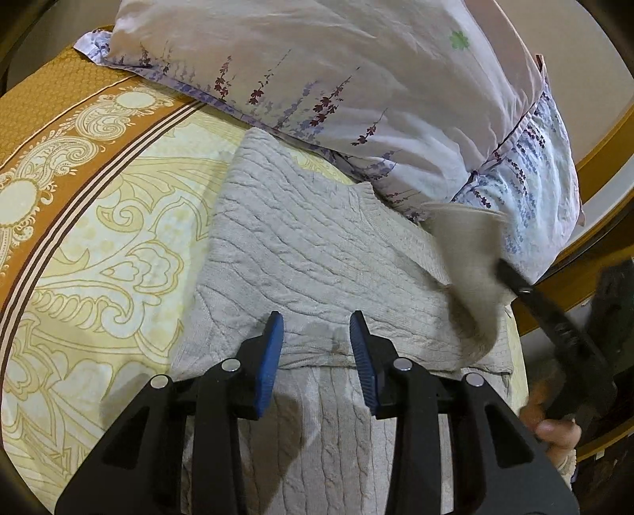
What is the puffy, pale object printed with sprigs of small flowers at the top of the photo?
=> It is a pillow in a floral pillowcase.
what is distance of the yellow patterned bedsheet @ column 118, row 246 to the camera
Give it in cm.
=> 9.5 cm.
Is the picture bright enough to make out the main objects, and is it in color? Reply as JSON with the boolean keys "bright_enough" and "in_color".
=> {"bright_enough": true, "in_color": true}
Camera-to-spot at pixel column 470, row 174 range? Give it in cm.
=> 30.1 cm.
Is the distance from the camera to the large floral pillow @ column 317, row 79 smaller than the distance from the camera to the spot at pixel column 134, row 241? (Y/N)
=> N.
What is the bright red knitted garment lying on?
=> It's light grey, lying on a patterned bedsheet.
